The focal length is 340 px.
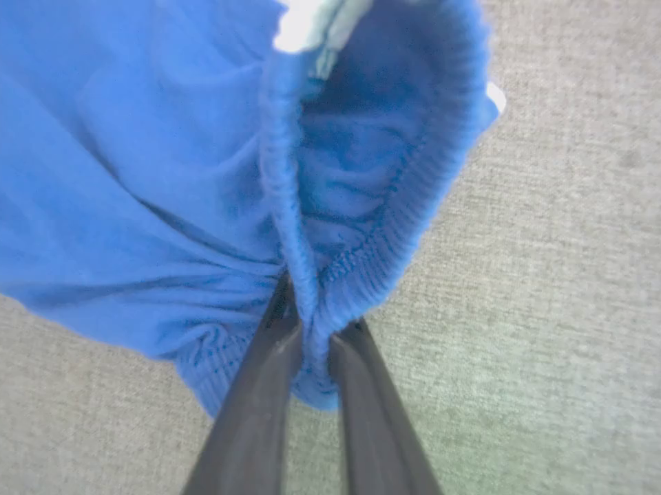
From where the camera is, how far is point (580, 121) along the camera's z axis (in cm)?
10.2

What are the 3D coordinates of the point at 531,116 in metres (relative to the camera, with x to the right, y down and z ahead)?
(0.058, -0.038, 0.103)

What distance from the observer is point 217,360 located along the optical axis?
0.10m

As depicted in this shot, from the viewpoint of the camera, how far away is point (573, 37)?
0.347 ft

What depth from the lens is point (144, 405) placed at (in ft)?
0.34

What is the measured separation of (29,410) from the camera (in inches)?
4.32

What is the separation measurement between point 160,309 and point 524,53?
0.14 meters

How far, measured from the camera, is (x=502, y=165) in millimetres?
102

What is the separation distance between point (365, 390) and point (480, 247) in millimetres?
56

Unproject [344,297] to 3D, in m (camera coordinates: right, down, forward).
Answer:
(0.004, 0.013, 0.088)

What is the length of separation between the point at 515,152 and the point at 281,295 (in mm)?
78

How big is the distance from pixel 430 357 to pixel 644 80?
0.331ft

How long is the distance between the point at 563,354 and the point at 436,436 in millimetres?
40

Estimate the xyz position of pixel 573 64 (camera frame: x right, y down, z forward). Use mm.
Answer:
(71, -54, 104)

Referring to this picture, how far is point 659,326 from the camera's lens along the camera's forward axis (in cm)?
9.4

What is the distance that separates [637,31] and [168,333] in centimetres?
16.9

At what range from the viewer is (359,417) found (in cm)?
6.2

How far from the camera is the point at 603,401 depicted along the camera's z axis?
3.66 inches
